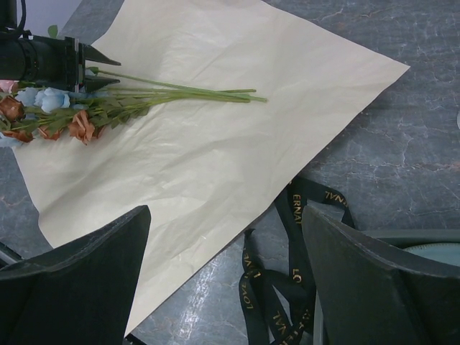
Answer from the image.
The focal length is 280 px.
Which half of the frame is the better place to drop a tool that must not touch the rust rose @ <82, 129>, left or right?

right

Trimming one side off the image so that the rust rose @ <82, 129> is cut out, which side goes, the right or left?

left

